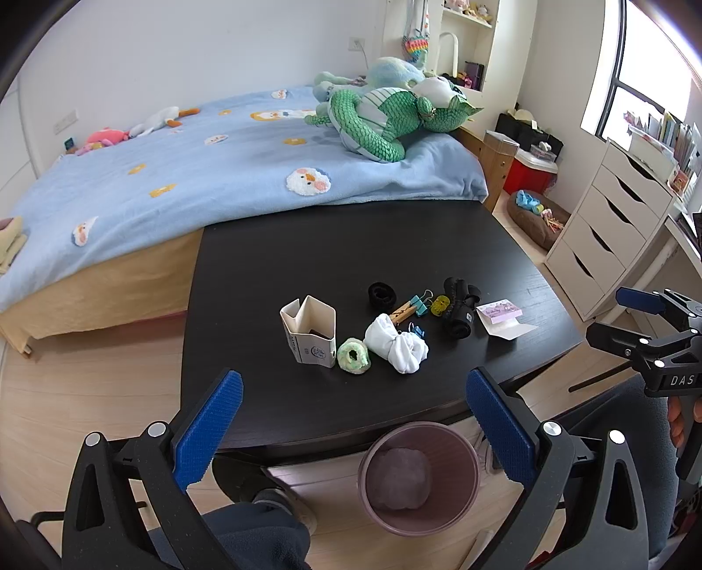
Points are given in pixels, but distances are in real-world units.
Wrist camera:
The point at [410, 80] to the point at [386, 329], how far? Approx. 0.712 m.
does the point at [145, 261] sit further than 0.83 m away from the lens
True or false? False.
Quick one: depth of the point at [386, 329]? Approx. 0.287 m.
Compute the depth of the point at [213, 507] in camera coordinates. Approx. 0.433 m.
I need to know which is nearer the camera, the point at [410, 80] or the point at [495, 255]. The point at [495, 255].
